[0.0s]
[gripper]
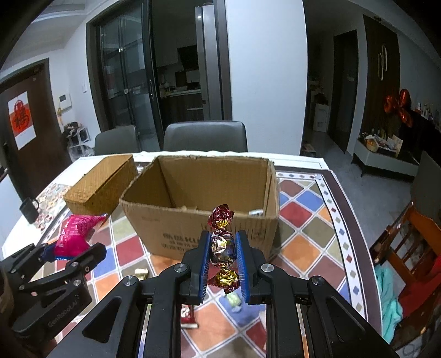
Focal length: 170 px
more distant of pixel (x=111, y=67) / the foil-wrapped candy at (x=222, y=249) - Pixel (x=111, y=67)
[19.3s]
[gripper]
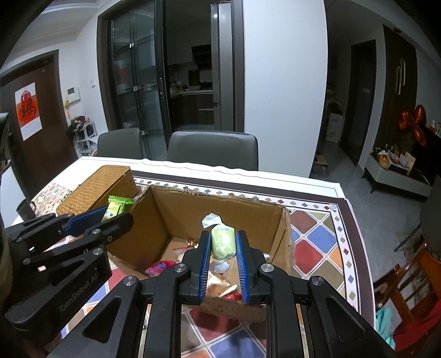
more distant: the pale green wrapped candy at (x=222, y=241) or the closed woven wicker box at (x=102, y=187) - The closed woven wicker box
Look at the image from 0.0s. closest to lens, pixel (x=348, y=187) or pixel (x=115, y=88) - Pixel (x=115, y=88)
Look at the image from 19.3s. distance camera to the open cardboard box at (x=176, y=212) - 1.0ft
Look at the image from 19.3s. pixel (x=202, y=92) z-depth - 9.4ft
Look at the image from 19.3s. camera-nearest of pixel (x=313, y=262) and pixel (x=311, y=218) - Pixel (x=313, y=262)
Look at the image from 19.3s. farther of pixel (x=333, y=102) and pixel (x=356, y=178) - Pixel (x=333, y=102)
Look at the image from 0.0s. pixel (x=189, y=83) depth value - 10.1ft
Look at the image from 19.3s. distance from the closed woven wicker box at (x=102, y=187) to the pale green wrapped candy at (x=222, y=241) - 1.4ft
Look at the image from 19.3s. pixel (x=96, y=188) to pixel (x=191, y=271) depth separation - 1.0ft
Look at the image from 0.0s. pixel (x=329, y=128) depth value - 8.9ft
